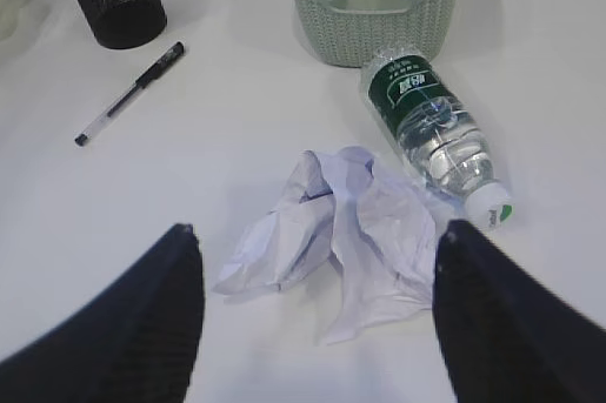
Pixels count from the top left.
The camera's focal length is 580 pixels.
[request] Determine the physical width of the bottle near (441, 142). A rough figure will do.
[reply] 0.06 metres
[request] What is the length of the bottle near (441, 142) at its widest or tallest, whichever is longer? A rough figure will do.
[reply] 0.17 metres
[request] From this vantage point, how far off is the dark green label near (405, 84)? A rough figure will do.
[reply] 0.46 metres
